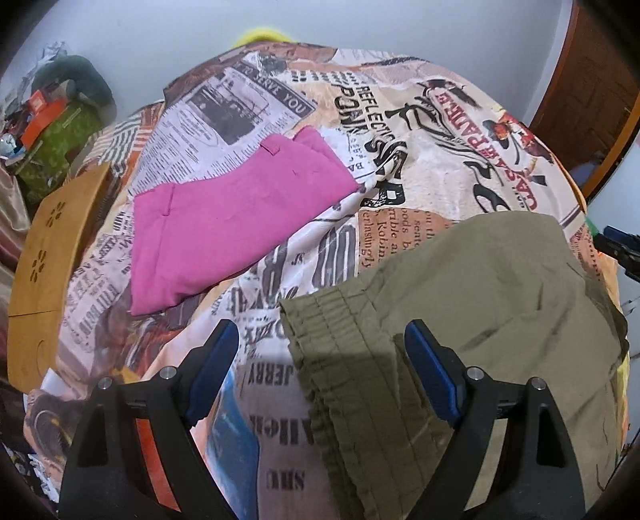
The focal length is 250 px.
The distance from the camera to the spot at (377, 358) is 12.1 centimeters.
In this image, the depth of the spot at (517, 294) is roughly 15.1 centimeters.
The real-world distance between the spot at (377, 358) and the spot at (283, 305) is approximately 6.1 centimeters.
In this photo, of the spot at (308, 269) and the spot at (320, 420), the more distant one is the spot at (308, 269).
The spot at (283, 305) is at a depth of 14.1 centimeters.
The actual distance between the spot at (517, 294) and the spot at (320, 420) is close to 17.4 centimeters.
